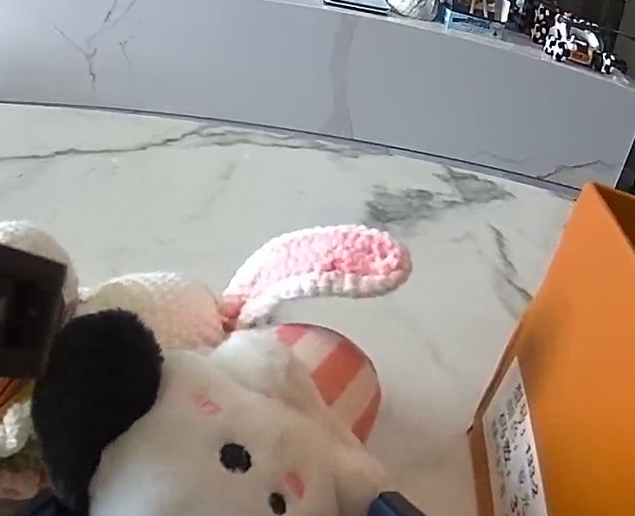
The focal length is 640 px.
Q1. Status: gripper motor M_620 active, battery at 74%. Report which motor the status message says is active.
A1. The active motor is M_620.

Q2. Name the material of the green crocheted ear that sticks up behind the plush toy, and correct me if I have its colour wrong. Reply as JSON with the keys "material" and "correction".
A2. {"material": "yarn", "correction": "The crocheted ear is pink and white, not green."}

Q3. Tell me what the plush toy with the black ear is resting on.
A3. The plush toy is on a marble-look surface.

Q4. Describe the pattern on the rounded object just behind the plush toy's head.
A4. It has pinkish-red and pale cream stripes.

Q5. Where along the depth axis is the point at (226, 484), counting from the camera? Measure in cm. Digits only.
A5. 11.8

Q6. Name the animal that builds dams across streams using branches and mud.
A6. The beaver

